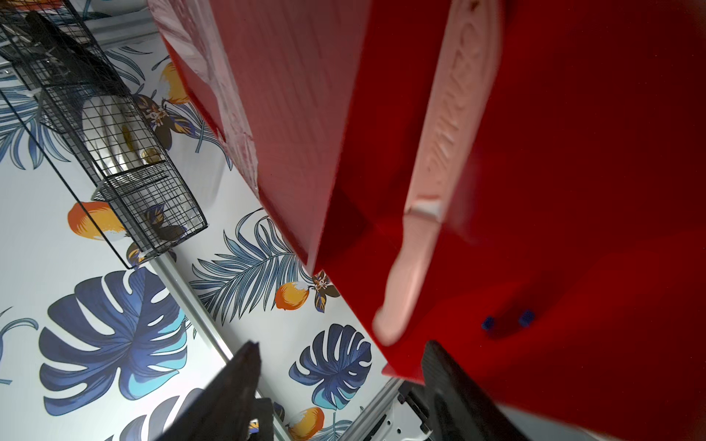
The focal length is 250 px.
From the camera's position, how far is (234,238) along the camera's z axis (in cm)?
56.7

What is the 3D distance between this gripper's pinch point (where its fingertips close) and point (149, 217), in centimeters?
53.9

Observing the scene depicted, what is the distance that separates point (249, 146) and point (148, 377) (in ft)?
1.901

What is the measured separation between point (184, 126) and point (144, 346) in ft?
1.397

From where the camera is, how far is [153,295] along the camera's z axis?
494 mm

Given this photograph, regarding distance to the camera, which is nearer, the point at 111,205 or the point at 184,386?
the point at 111,205

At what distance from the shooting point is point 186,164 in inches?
20.73

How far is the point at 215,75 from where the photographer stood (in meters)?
0.135

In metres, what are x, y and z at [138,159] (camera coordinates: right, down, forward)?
(-0.311, -0.081, 0.378)

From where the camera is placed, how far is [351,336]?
2.314 ft

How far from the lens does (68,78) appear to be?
35.6 centimetres

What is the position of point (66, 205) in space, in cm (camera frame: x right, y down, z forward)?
(-48.9, -1.7, 43.7)

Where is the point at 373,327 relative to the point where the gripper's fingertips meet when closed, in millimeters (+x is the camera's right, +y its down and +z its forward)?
(20, 20, 71)

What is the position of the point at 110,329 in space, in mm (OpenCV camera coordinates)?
(-437, 200, 464)

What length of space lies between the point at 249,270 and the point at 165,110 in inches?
14.23

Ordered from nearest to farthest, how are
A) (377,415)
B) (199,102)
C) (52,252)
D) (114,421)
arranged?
(199,102) < (52,252) < (114,421) < (377,415)

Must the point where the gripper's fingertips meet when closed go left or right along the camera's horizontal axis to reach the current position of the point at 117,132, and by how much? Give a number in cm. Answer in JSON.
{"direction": "left", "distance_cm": 33.3}

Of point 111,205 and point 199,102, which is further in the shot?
point 111,205

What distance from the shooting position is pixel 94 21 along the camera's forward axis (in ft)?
1.415

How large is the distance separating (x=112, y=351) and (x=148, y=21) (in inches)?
23.42

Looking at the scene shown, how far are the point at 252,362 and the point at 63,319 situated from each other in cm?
59.7

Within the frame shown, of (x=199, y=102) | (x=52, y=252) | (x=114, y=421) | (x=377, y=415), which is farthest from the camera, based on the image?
(x=377, y=415)

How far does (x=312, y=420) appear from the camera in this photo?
0.646 metres

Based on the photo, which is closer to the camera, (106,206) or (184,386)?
(106,206)

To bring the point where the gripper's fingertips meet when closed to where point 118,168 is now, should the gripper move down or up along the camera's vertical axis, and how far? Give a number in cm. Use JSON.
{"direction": "up", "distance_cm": 11.4}

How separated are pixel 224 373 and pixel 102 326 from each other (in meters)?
0.588

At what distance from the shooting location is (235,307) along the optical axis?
0.566 metres
